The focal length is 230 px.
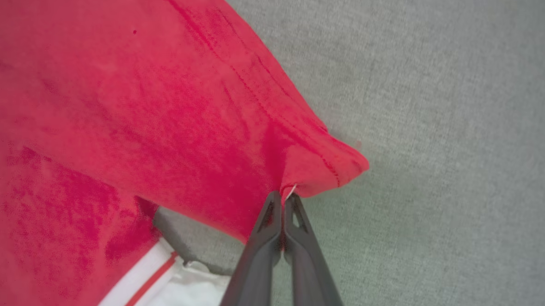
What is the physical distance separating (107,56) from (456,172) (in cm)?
21.2

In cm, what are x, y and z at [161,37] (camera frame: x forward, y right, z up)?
(12.6, -6.0, 6.3)

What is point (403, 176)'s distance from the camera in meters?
0.13

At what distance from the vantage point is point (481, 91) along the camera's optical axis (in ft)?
0.46

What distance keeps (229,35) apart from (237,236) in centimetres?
11.1

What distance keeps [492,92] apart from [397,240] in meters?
0.12

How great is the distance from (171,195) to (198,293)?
0.05 metres

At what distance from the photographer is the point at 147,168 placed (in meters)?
0.12

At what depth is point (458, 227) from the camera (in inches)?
5.23

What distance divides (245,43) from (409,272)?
0.17 meters

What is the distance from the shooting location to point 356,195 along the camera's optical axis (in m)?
0.13

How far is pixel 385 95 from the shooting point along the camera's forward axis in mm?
135

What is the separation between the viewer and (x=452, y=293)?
13.2cm

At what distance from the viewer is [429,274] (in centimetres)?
13.1

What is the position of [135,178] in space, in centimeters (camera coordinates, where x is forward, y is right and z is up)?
(12.3, -7.3, -1.4)

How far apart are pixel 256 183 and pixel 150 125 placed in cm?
6.5

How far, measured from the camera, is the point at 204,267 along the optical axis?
12.6 centimetres

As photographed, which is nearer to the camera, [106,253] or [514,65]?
[106,253]

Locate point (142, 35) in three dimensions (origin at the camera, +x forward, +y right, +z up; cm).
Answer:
(12.6, -7.1, 6.4)
